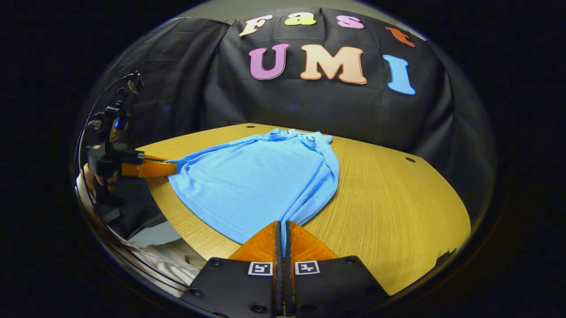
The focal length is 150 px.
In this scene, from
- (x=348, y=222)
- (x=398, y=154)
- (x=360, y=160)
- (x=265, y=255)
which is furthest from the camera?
(x=398, y=154)

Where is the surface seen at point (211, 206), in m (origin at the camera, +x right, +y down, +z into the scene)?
(-0.100, 0.069, 0.168)

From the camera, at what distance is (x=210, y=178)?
237 millimetres

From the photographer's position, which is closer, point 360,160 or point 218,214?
point 218,214

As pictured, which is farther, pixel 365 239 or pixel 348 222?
pixel 348 222

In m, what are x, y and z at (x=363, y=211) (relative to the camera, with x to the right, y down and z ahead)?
(0.120, 0.083, 0.175)

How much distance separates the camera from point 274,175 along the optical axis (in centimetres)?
27.0

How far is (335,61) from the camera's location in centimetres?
53.1

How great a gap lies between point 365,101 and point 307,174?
0.606 m

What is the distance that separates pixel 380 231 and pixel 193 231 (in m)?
0.235

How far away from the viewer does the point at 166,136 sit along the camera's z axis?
28.02 inches

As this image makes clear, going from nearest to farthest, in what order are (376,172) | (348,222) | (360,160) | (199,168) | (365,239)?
1. (365,239)
2. (348,222)
3. (199,168)
4. (376,172)
5. (360,160)

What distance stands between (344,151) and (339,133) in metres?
0.321

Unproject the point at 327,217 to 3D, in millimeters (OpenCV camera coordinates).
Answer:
(59, 82, 169)

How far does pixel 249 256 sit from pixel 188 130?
1.124 metres

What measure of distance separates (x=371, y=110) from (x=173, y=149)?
88.0 centimetres

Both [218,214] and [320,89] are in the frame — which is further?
[320,89]

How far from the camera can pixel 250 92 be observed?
2.658 feet

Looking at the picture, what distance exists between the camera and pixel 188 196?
17.6cm

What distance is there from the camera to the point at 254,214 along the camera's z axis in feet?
0.550

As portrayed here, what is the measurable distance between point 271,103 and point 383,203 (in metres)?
0.827

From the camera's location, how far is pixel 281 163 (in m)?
0.327

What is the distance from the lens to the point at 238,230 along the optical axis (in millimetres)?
138
